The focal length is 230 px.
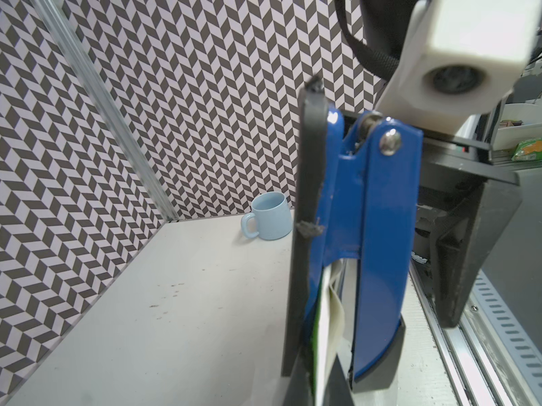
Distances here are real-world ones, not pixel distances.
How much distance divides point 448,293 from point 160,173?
0.84 m

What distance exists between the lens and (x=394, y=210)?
2.85 inches

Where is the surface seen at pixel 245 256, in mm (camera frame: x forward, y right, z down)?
(571, -59, 127)

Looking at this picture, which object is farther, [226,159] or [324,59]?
[226,159]

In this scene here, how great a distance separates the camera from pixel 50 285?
532mm

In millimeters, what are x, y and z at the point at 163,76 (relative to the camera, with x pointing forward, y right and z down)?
(653, -266, -300)

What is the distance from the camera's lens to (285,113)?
638mm

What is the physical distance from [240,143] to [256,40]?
24.5cm

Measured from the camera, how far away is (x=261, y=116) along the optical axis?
65.4 cm

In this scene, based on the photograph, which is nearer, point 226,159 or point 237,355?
point 237,355

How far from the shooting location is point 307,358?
0.07 meters

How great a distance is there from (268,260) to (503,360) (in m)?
0.43

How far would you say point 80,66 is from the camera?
0.65 m

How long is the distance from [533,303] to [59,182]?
93.6 cm

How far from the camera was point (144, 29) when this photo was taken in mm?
605

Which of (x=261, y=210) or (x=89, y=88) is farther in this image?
(x=89, y=88)

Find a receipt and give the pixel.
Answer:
(334,316)

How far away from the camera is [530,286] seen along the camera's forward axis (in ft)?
1.02
